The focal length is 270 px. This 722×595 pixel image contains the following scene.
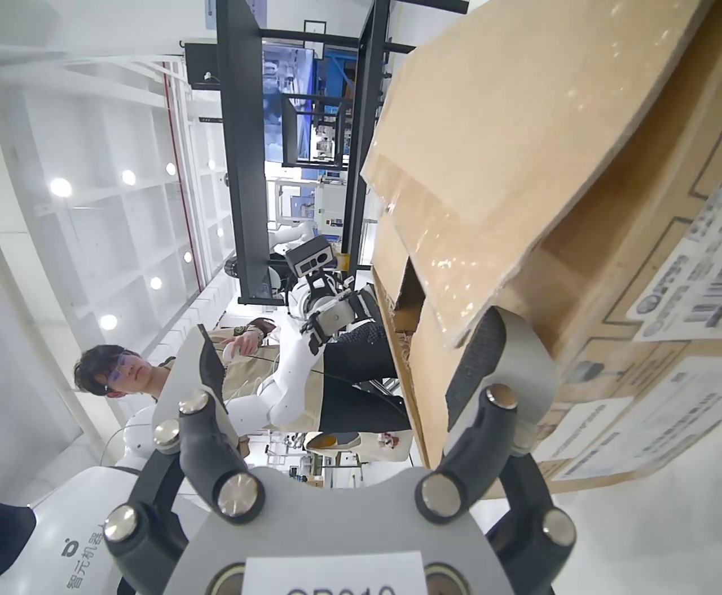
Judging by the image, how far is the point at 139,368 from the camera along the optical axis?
40.42 inches

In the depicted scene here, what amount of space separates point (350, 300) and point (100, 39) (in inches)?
166.24

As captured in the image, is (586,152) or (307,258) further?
(307,258)

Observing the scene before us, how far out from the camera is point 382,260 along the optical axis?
1.189 ft

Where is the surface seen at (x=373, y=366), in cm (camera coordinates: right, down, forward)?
(7.2, 27.8, 105.3)

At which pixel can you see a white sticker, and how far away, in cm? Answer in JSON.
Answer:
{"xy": [335, 574], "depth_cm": 4.6}

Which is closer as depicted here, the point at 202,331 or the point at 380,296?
the point at 202,331

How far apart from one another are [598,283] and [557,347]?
1.03 inches

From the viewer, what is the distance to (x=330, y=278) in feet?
1.57

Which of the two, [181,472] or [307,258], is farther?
[307,258]

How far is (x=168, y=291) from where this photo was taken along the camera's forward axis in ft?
16.19

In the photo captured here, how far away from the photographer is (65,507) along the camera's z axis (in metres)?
0.32

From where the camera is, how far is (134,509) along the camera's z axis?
0.06 meters

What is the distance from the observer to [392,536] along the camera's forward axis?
52 millimetres

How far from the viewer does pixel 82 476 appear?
0.38 m

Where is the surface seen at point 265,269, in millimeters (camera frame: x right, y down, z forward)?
(-332, -93, 1022)

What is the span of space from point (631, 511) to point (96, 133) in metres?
5.46

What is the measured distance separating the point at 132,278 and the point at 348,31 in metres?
4.52
